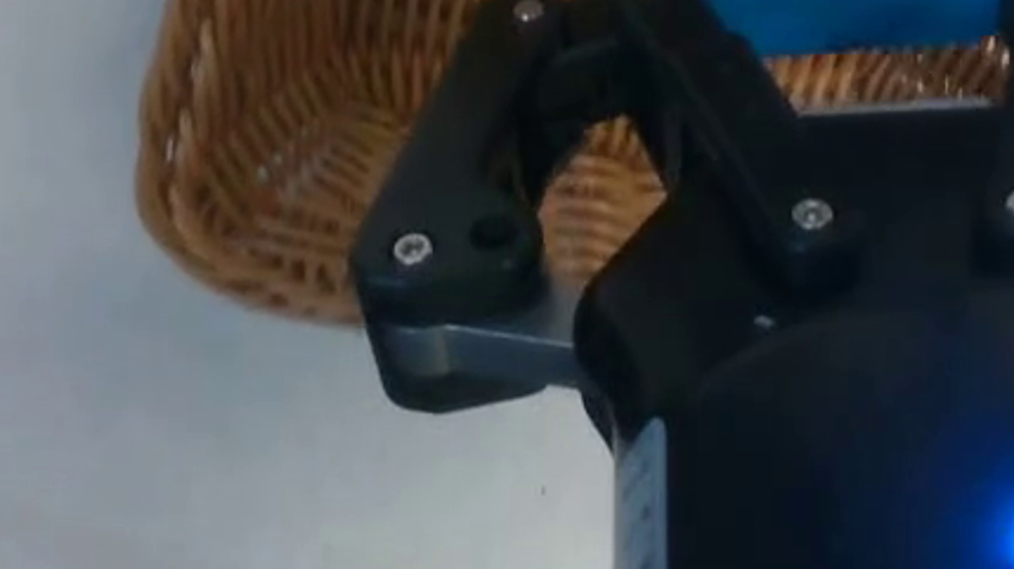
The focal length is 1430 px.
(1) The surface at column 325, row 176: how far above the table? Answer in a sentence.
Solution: The surface at column 325, row 176 is 36 mm above the table.
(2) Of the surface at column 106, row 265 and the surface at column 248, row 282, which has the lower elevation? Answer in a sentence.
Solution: Of the surface at column 106, row 265 and the surface at column 248, row 282, the surface at column 106, row 265 is lower.
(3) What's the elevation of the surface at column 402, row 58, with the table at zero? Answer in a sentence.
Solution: Measured up from the table, the surface at column 402, row 58 is at 16 mm.
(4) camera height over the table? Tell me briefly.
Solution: The lens's height over the table is 300 mm.
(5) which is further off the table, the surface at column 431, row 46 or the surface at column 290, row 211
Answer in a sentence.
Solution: The one that's higher is the surface at column 290, row 211.
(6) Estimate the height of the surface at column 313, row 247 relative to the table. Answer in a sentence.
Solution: The surface at column 313, row 247 is 53 mm above the table.
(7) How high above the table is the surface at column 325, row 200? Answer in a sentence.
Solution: Measured up from the table, the surface at column 325, row 200 is at 41 mm.
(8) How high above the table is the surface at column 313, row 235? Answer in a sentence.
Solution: The surface at column 313, row 235 is 51 mm above the table.
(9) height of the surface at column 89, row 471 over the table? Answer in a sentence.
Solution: The surface at column 89, row 471 is 0 mm above the table.
